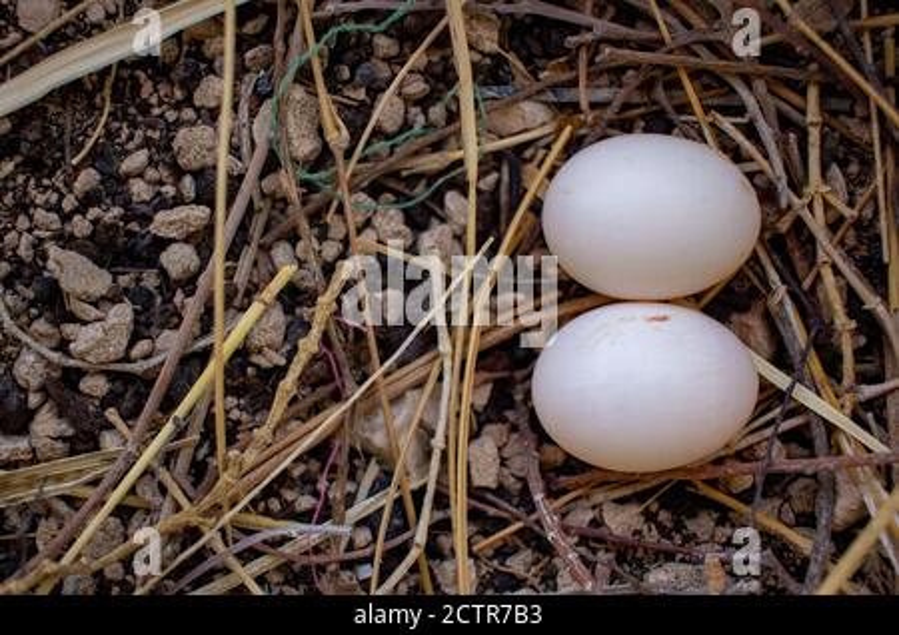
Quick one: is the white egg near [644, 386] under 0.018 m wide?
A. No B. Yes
A. No
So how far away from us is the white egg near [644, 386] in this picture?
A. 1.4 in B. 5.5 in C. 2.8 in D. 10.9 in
D. 10.9 in
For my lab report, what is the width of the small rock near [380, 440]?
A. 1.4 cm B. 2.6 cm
A. 1.4 cm
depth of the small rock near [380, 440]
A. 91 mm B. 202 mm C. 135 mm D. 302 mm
D. 302 mm
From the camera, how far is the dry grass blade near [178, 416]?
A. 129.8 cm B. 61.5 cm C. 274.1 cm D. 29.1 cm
D. 29.1 cm
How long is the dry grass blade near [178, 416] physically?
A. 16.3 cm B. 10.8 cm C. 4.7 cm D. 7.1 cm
D. 7.1 cm
